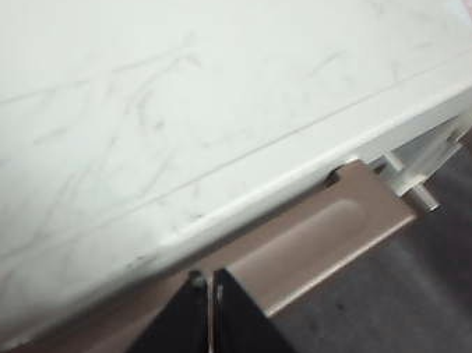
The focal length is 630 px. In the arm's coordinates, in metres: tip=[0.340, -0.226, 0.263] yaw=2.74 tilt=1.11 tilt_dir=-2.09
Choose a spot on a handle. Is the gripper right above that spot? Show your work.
Handle: pixel (327, 243)
Where the gripper would land: (187, 348)
Error right in the picture: about 0.042 m
Error up in the picture: about 0.041 m
Picture right, in the arm's axes = (cos(yaw), sin(yaw)) = (cos(2.74), sin(2.74)) = (-0.920, 0.391)
Picture up, in the arm's axes = (-sin(yaw), cos(yaw)) = (-0.391, -0.920)
Move = error right * picture right + error up * picture up = 0.042 * (-0.920, 0.391) + 0.041 * (-0.391, -0.920) = (-0.055, -0.021) m
Goal = tip + move = (0.340, -0.226) + (-0.055, -0.021) = (0.285, -0.247) m
Distance to move = sqrt((-0.055)^2 + (-0.021)^2) = 0.059 m
Lined up (within 0.02 m)? 0.059 >= 0.02, so no
